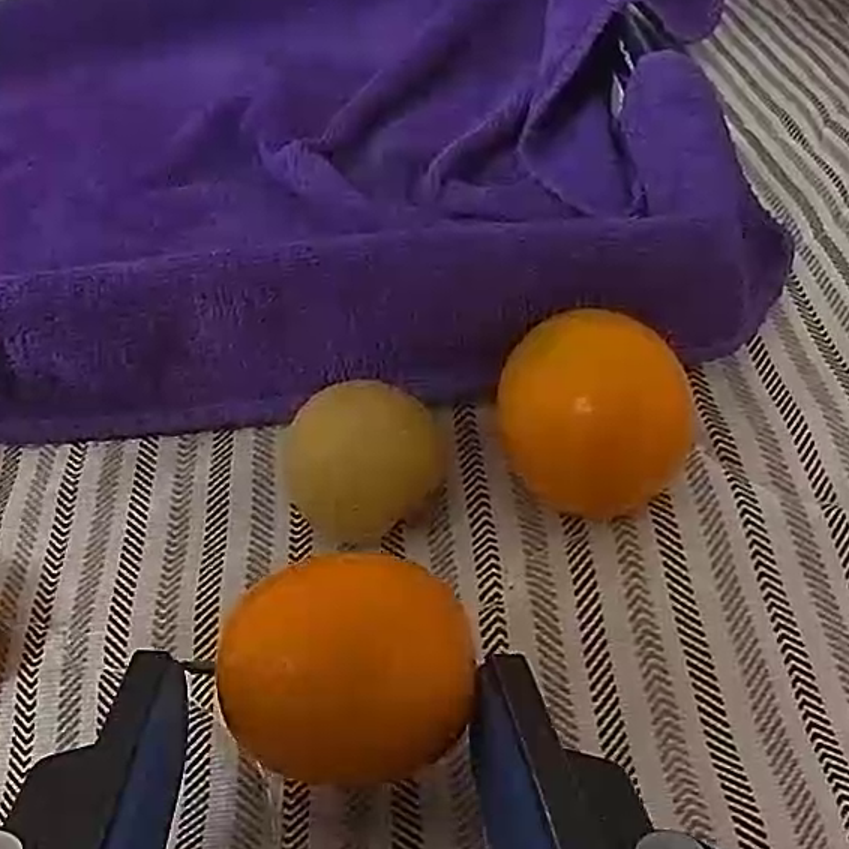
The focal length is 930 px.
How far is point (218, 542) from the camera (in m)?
0.166
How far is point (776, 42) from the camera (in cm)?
27.5
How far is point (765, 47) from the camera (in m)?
0.273
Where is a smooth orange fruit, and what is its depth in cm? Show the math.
Position in the image: (348, 665)
Endpoints: (216, 669), (474, 669)
Span in the image = 474 - 216 = 258 px
True span: about 3.1 cm
Depth = focal length * true span / span in the image = 930 * 3.1 / 258 = 11.2 cm
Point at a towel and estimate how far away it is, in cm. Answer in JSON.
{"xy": [189, 191], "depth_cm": 23.8}
